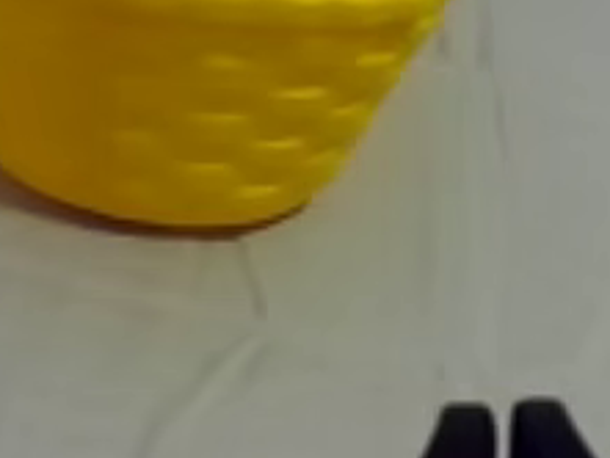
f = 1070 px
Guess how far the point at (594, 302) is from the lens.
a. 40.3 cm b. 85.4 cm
a. 40.3 cm
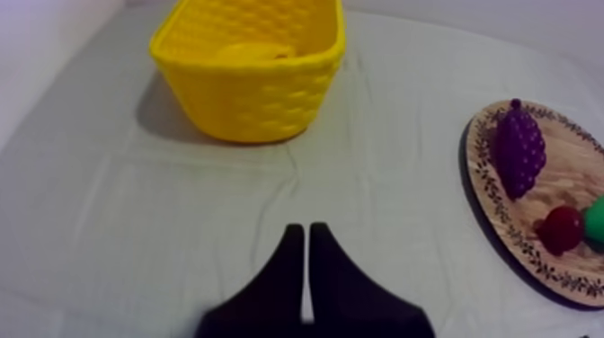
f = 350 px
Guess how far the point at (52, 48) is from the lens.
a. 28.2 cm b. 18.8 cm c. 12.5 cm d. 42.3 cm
d. 42.3 cm
